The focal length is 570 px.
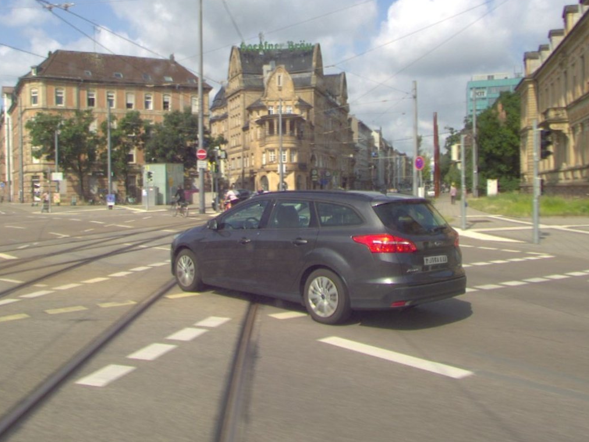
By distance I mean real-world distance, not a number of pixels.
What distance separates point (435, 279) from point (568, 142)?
39.3m

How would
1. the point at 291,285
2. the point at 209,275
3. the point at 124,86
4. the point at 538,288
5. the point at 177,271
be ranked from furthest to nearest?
the point at 124,86, the point at 538,288, the point at 177,271, the point at 209,275, the point at 291,285

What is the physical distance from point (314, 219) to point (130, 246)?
8720mm

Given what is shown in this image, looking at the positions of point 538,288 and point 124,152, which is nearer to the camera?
point 538,288

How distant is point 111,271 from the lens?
1032 cm

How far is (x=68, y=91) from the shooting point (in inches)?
2774

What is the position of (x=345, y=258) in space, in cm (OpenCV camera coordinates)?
(52, 37, 616)

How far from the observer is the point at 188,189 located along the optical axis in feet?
246

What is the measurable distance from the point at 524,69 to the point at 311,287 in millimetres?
56489

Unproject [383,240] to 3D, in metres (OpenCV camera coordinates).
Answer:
(0.91, 0.19, 6.12)

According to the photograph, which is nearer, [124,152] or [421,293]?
[421,293]

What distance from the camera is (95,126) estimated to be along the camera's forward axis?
7265 cm

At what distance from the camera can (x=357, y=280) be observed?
20.2ft

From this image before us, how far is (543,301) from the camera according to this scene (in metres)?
8.44

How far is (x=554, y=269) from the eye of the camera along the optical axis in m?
12.0

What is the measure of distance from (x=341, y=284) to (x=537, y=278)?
5.97 metres

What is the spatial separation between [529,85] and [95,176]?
5146cm

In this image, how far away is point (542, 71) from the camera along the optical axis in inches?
1964

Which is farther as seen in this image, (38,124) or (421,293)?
(38,124)

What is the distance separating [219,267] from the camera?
24.9 ft

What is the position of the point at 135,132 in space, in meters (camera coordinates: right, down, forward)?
(-20.23, -10.77, 70.18)

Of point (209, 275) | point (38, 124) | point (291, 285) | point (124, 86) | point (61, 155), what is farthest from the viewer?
point (124, 86)

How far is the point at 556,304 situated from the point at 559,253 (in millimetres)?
7277
